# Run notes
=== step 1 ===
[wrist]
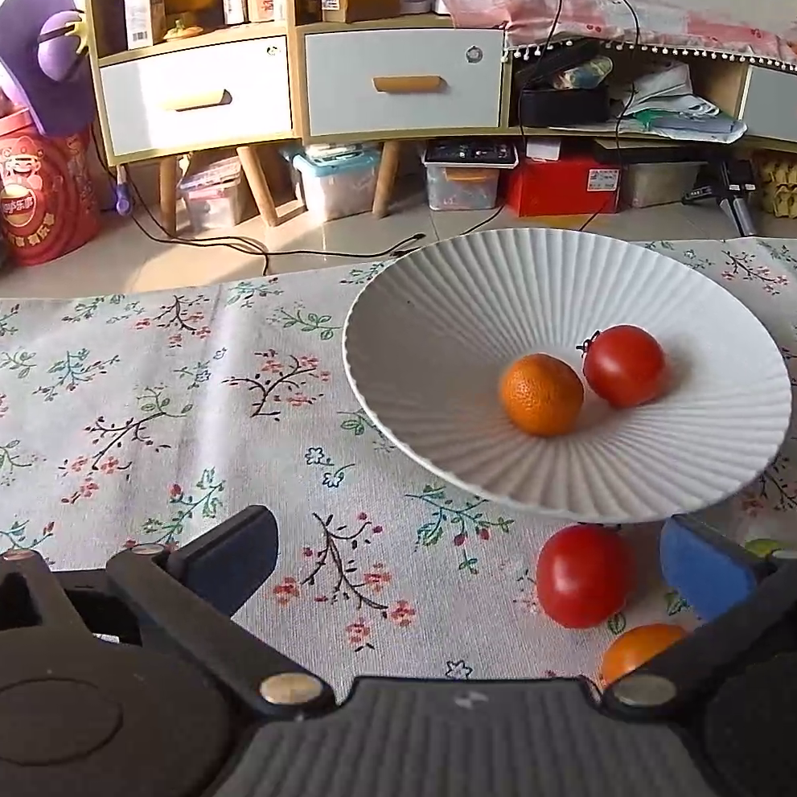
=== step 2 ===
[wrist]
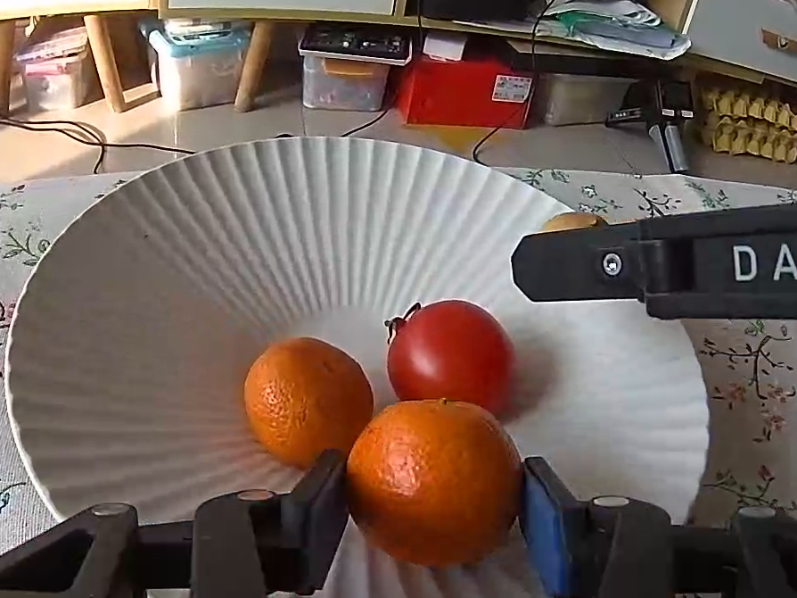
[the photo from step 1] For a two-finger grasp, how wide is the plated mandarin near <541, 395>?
Somewhere near 3.8 cm.
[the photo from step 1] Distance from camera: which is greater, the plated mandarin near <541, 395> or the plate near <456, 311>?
The plate is further.
